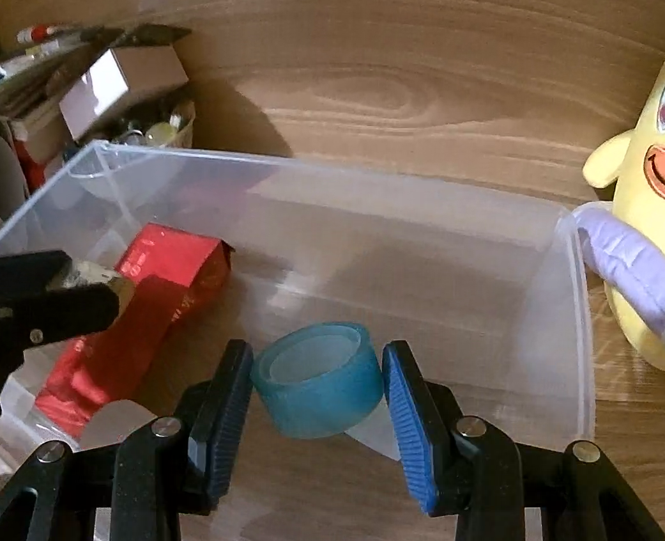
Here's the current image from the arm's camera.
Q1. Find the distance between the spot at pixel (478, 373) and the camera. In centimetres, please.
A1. 17.6 centimetres

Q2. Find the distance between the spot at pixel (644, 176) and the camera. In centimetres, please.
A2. 13.7 centimetres

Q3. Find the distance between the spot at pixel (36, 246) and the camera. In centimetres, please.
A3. 17.1 centimetres

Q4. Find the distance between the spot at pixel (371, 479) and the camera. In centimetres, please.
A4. 14.7 centimetres

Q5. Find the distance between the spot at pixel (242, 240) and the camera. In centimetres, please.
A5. 21.5 centimetres

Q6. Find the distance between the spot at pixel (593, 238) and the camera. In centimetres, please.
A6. 14.8 centimetres

